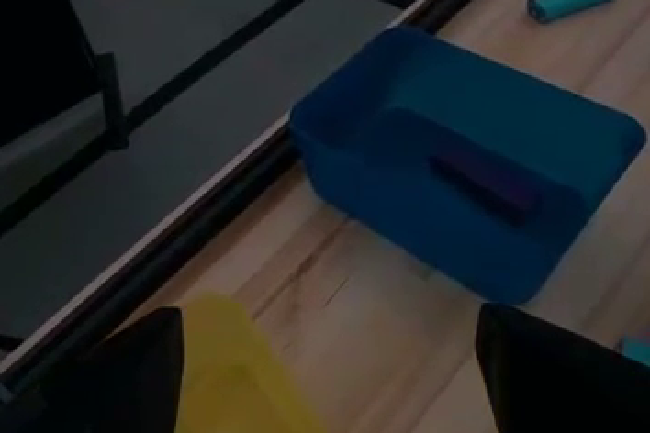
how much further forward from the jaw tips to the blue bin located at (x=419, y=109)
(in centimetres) The approach depth from the fingertips to the blue bin is about 36.1 centimetres.
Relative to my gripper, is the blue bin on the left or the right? Relative to the gripper, the blue bin is on the right.
